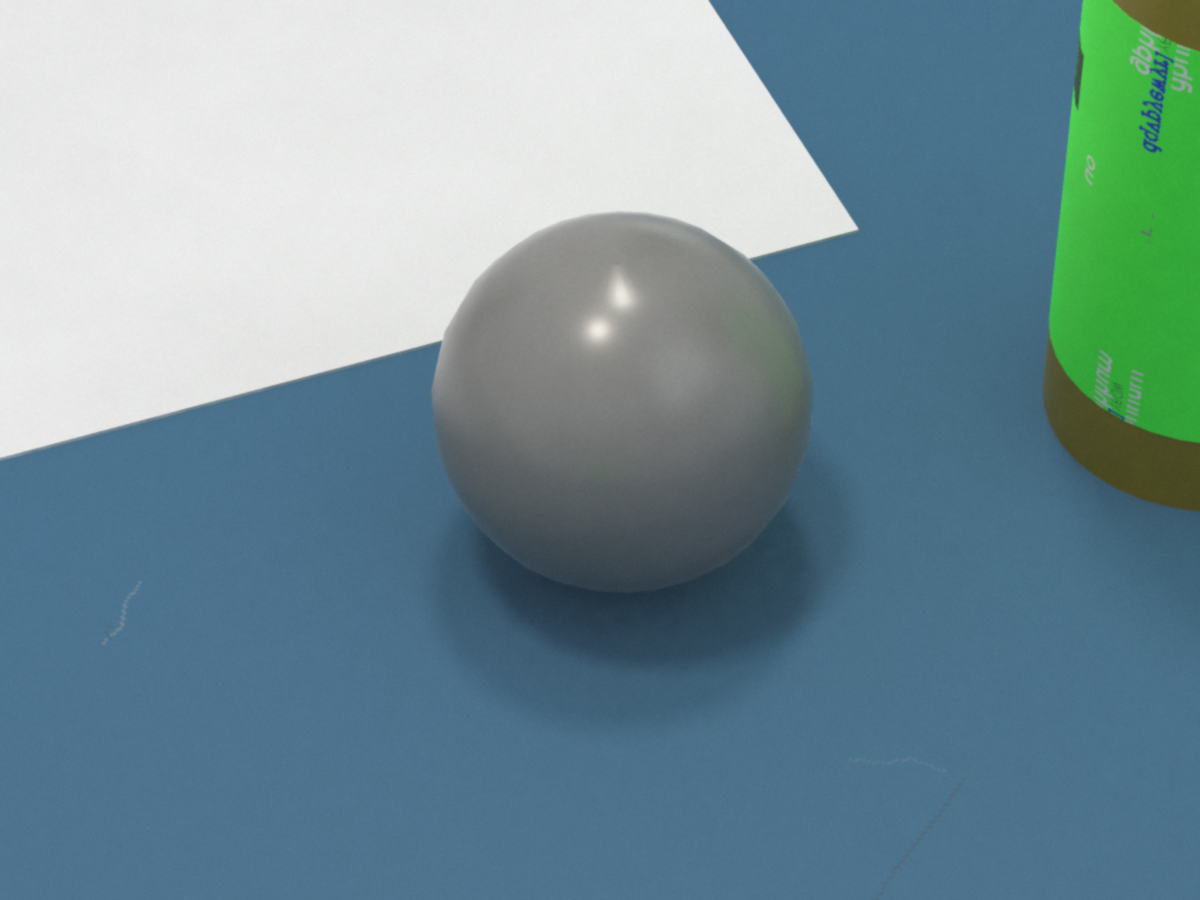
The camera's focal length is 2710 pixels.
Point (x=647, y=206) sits 47.9 cm from the camera.
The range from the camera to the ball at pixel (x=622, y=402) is 37.6 cm.
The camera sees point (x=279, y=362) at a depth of 45.4 cm.
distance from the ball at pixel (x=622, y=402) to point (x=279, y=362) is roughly 9.7 cm
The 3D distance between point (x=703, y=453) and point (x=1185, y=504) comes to 8.8 cm.
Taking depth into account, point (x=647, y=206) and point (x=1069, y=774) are 14.1 cm apart.
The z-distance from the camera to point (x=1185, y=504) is 42.3 cm.
